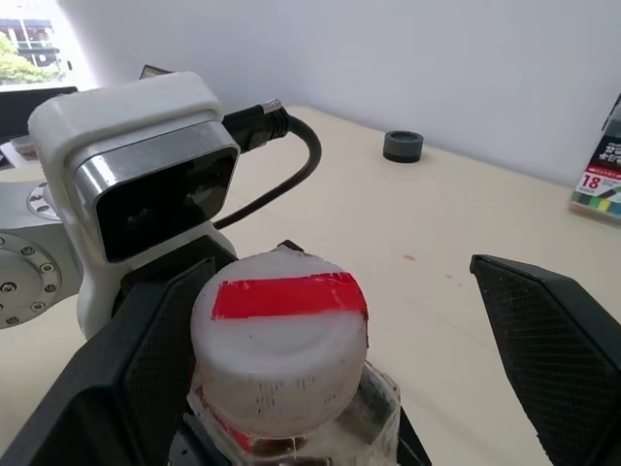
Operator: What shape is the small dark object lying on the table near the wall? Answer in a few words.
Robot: Short, round cylinder
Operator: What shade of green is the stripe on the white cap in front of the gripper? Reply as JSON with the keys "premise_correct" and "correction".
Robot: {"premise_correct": false, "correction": "The stripe on the white cap is red, not green."}
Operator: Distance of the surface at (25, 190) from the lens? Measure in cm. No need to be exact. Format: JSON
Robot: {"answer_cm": 18}
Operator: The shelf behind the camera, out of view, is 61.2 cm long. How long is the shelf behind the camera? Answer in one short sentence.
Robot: The shelf behind the camera is 61.2 cm long.
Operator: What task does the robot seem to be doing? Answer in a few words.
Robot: Handling a capped bottle, perhaps unscrewing it
